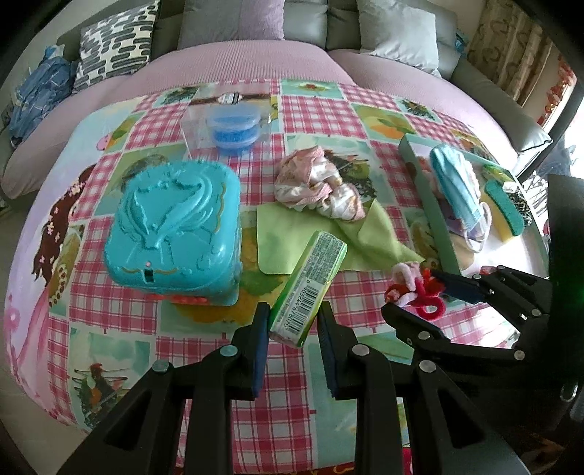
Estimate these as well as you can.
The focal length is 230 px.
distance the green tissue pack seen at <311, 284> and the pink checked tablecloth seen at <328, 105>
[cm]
I'd say 34.0 centimeters.
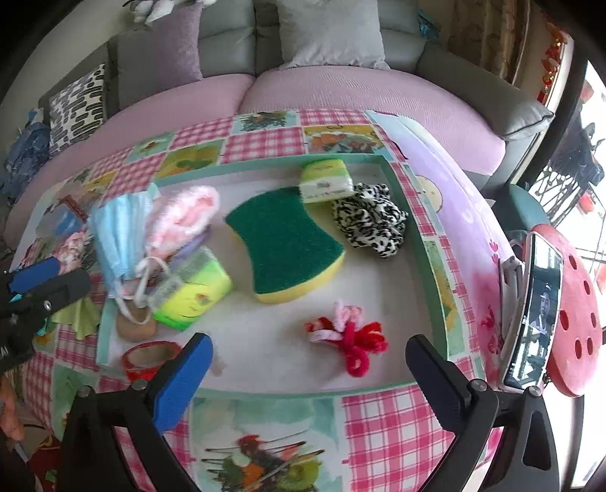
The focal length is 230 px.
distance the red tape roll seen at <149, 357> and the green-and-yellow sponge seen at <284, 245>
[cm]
I'd say 14.9 centimeters.
